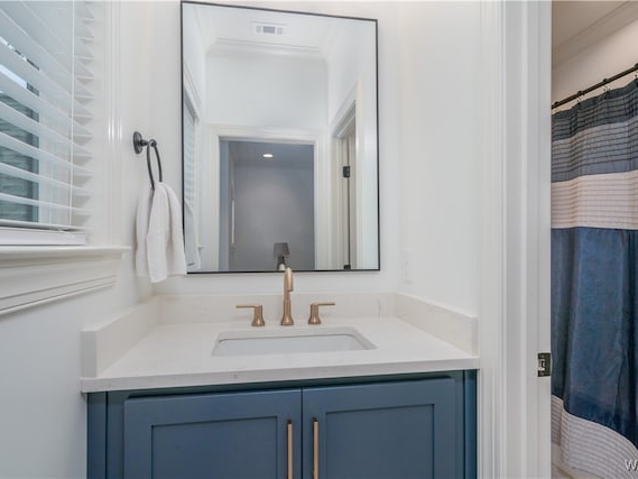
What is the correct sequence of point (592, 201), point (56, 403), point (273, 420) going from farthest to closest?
point (592, 201), point (273, 420), point (56, 403)

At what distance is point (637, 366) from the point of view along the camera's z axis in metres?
1.44

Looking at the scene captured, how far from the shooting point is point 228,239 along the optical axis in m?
1.41

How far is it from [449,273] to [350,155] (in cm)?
68

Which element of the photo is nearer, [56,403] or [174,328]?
[56,403]

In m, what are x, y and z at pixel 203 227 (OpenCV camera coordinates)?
(-0.48, -0.05, 1.40)

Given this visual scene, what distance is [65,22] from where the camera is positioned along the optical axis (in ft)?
2.63

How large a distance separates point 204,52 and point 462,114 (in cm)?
108

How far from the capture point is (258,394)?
85 cm

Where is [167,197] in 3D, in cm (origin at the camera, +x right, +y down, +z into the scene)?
(-51, -14, 114)

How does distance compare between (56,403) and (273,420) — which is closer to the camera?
(56,403)

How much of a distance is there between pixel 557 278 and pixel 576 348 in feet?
1.13

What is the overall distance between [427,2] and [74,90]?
1230 mm

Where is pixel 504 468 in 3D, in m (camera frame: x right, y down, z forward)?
(0.47, 0.59, 0.87)

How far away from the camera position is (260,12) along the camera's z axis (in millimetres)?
1440

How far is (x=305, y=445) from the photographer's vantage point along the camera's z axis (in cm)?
86

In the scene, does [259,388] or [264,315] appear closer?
[259,388]

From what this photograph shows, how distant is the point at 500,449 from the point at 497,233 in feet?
1.82

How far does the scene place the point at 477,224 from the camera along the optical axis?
96cm

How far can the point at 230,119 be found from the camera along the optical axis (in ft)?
4.68

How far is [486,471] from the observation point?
905 millimetres

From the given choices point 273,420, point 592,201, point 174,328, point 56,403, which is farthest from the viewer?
point 592,201

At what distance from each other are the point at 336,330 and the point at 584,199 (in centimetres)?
137
